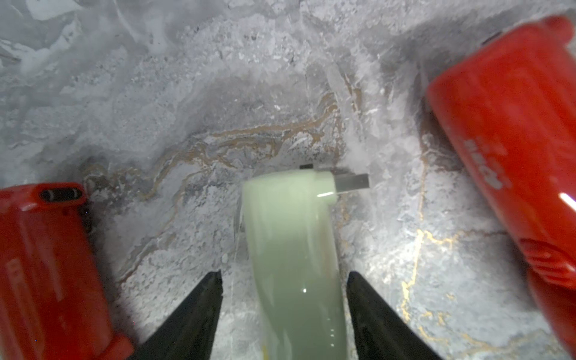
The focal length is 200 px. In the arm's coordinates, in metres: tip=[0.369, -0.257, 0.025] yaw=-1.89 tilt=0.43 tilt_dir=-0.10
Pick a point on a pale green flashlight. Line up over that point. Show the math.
Pale green flashlight: pixel (293, 236)
Where the gripper would land: (284, 283)
Gap right in the picture ≈ 0.006 m
Gap up in the picture ≈ 0.027 m
Picture right, in the arm's axes = (cos(yaw), sin(yaw)) = (cos(-1.89), sin(-1.89)) = (-0.314, -0.949)
Picture up, in the arm's axes = (-sin(yaw), cos(yaw)) = (0.949, -0.314)
Move = gap right × picture right + gap up × picture up = 0.006 × (-0.314, -0.949) + 0.027 × (0.949, -0.314) = (0.024, -0.014) m
Goal = tip + move = (0.369, -0.257) + (0.024, -0.014) = (0.393, -0.271) m
Length of the move = √(0.024² + (-0.014)²) = 0.028 m
Already lined up (within 0.02 m)? 0.028 ≥ 0.02, so no
